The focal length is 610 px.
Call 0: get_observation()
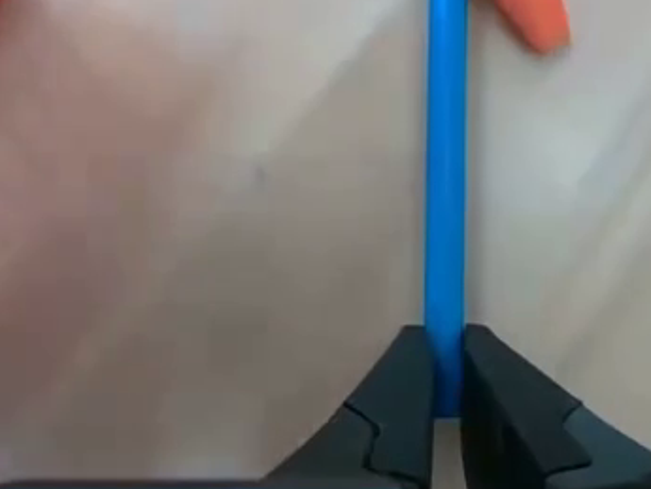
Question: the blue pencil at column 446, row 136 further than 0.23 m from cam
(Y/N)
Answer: N.

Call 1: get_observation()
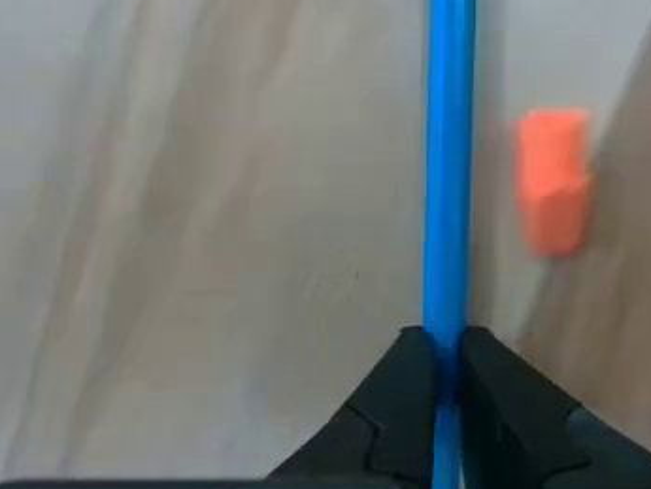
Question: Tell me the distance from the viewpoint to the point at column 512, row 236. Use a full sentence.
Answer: The camera sees the point at column 512, row 236 at a depth of 0.108 m.

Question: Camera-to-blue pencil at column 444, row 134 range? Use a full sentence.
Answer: The camera is separated from the blue pencil at column 444, row 134 by 0.101 m.

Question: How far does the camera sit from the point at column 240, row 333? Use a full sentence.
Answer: The range from the camera to the point at column 240, row 333 is 0.113 m.

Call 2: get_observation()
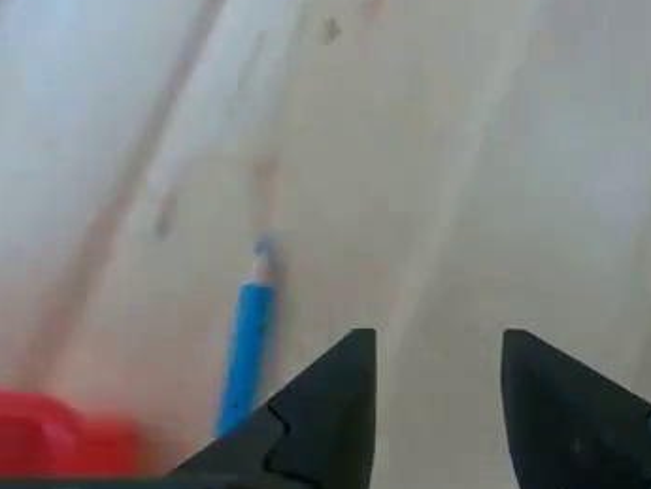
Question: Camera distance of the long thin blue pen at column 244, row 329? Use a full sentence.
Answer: The range from the camera to the long thin blue pen at column 244, row 329 is 0.175 m.

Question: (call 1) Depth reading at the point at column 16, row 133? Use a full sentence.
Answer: The z-distance from the camera to the point at column 16, row 133 is 0.109 m.

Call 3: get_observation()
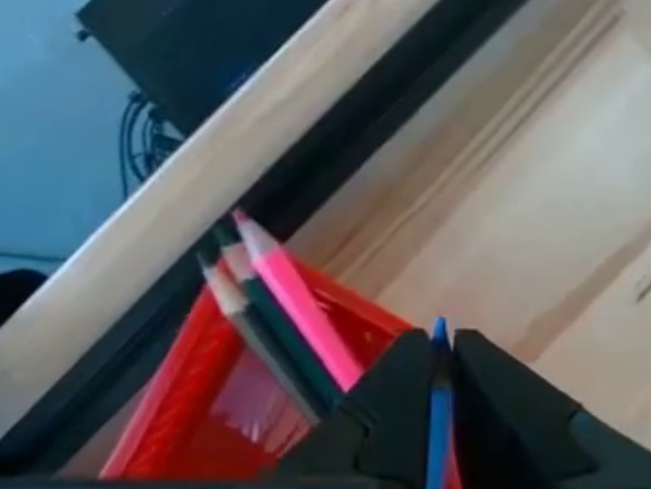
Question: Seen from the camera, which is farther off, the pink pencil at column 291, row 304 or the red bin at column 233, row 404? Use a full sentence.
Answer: Between the pink pencil at column 291, row 304 and the red bin at column 233, row 404, the more distant from the lens is the red bin.

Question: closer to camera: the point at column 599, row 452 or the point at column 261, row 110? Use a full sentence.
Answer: Of the two, the point at column 599, row 452 and the point at column 261, row 110, the one nearest the camera is the point at column 599, row 452.

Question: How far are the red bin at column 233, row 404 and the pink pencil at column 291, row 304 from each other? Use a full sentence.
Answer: The segment joining the red bin at column 233, row 404 and the pink pencil at column 291, row 304 has a length of 0.056 m.

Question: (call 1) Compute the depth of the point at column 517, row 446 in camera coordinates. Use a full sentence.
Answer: The point at column 517, row 446 appears at a camera distance of 0.063 m.

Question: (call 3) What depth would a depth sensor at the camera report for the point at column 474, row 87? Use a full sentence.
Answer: The z-distance from the camera to the point at column 474, row 87 is 0.210 m.

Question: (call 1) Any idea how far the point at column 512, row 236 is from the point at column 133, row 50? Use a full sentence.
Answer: distance from the point at column 512, row 236 to the point at column 133, row 50 is roughly 0.073 m

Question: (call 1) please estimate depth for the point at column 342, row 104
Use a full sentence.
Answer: Seen from the camera, the point at column 342, row 104 lies at a depth of 0.106 m.

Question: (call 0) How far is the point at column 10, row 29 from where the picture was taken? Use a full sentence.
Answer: From the lens, the point at column 10, row 29 is about 0.108 m away.

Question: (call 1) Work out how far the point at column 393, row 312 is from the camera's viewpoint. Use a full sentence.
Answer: The photo places the point at column 393, row 312 at a depth of 0.111 m.

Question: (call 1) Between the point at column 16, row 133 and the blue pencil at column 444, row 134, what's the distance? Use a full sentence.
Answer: distance from the point at column 16, row 133 to the blue pencil at column 444, row 134 is roughly 0.072 m

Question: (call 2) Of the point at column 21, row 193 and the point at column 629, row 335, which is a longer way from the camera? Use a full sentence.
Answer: Given the point at column 21, row 193 and the point at column 629, row 335, the farther one from the lens is the point at column 21, row 193.

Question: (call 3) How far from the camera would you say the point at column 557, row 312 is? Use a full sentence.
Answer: From the lens, the point at column 557, row 312 is about 0.217 m away.

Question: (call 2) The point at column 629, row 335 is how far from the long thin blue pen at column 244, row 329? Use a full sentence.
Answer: A straight line from the long thin blue pen at column 244, row 329 to the point at column 629, row 335 would be 0.107 m long.

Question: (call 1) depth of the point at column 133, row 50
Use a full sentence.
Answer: Seen from the camera, the point at column 133, row 50 lies at a depth of 0.106 m.

